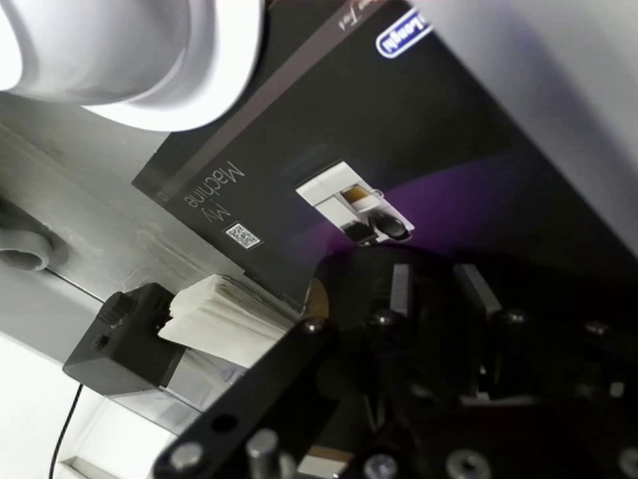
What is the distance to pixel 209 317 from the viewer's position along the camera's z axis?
316 millimetres

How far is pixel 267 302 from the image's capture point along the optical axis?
0.33 metres

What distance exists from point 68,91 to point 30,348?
1.324ft

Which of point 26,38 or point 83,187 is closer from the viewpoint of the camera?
point 26,38

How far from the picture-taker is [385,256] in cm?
20.3

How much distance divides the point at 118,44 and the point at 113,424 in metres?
0.85

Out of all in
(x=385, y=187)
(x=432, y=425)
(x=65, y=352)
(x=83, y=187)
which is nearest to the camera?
(x=432, y=425)

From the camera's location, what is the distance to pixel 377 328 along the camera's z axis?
12.0 cm

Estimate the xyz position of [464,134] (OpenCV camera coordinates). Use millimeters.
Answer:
(48, -34, 146)

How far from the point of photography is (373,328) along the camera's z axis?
12.0cm

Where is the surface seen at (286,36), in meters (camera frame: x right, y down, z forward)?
(-0.010, -0.064, 0.145)

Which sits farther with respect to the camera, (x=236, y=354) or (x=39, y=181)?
(x=236, y=354)

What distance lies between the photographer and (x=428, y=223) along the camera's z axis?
188 millimetres

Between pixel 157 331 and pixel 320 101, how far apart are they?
275mm

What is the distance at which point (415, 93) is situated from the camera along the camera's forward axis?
14.1 cm

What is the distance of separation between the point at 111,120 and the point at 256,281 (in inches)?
5.07

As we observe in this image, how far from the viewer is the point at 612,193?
0.233 ft
